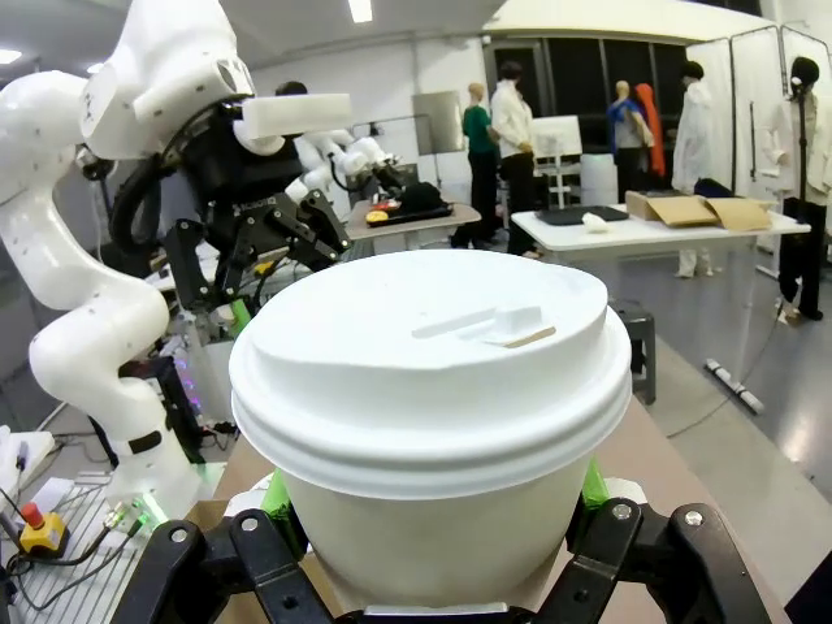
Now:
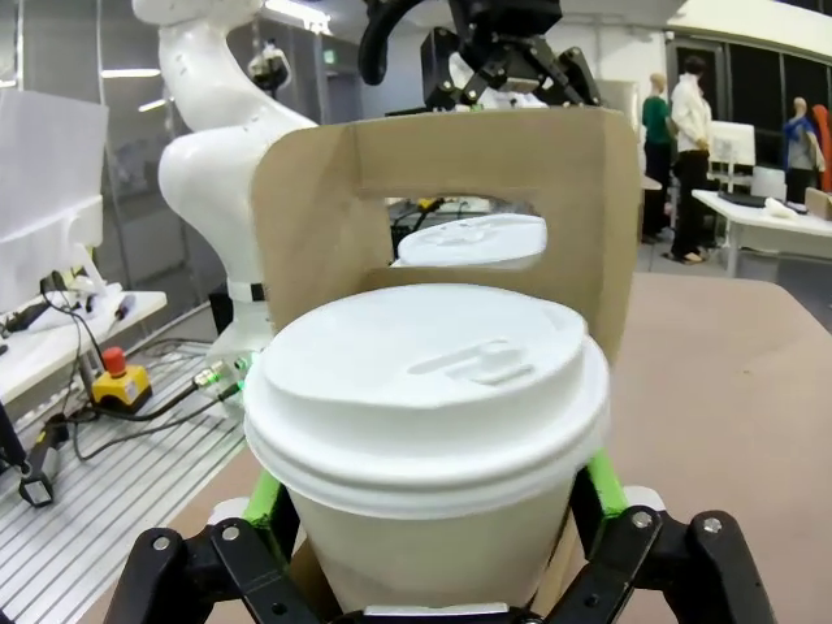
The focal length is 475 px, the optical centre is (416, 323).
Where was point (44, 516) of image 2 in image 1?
out of view
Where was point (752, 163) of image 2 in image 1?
[578, 151]
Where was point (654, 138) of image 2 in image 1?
[477, 147]
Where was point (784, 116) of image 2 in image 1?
[608, 99]
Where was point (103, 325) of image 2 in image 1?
[9, 477]
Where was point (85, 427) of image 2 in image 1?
[26, 577]
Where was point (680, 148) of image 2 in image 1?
[503, 154]
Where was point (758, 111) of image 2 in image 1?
[582, 97]
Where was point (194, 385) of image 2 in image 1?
[106, 528]
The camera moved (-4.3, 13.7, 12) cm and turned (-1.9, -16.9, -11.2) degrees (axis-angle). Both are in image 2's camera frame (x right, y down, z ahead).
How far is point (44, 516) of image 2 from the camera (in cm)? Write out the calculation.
Same point in image 1: out of view, so can't triangulate
Depth by eye ~ 42.7 cm
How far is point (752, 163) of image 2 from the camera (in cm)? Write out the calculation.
Same point in image 1: (578, 151)
Lens distortion: too large to triangulate
Depth by eye ~ 369.3 cm
